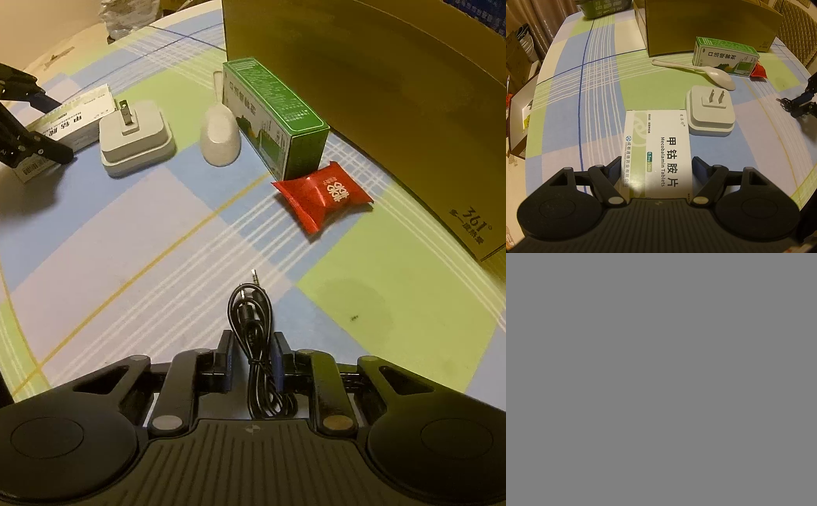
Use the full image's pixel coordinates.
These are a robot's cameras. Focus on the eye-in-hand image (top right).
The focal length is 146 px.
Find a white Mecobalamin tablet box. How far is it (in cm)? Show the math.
Pixel: (659, 153)
Edges: (623, 156), (690, 155)
Size in pixels = sqrt((690 - 623)**2 + (156 - 155)**2) = 67 px
Physical size ~ 6.7 cm
Depth = focal length * physical size / size in pixels = 146 * 6.7 / 67 = 14.6 cm
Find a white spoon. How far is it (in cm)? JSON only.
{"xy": [710, 73], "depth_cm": 21.2}
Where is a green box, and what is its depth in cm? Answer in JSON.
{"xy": [723, 56], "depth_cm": 20.1}
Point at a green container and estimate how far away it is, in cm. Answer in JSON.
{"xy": [599, 7], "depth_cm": 32.0}
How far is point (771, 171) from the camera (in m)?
0.151
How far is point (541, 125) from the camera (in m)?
0.188
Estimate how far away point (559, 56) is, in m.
0.272
